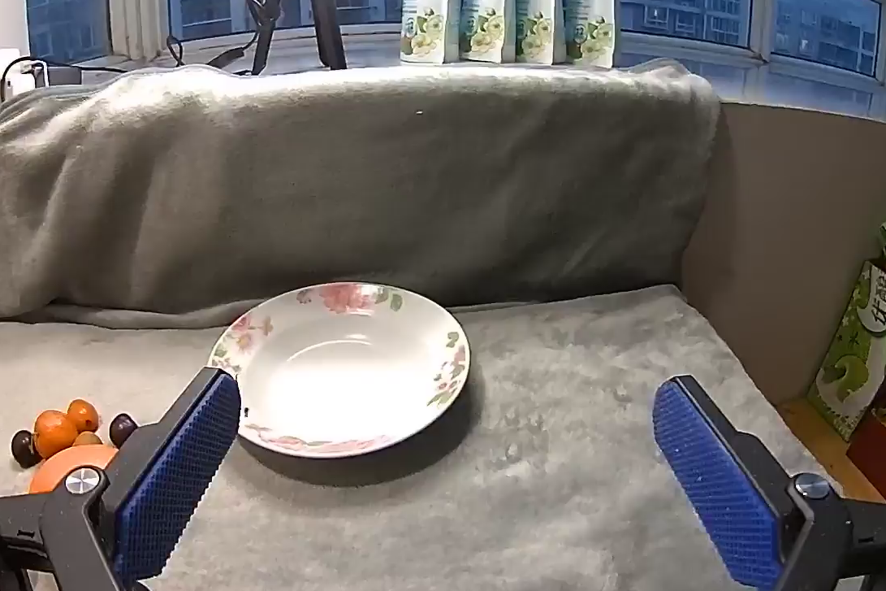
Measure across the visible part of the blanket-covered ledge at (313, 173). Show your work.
True size ≈ 17.0 cm
Edge pixels: (313, 71), (315, 282)
Size in pixels = √((315 - 313)² + (282 - 71)²) = 211 px
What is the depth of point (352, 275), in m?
0.413
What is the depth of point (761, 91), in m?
1.181
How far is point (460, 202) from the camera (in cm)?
39.2
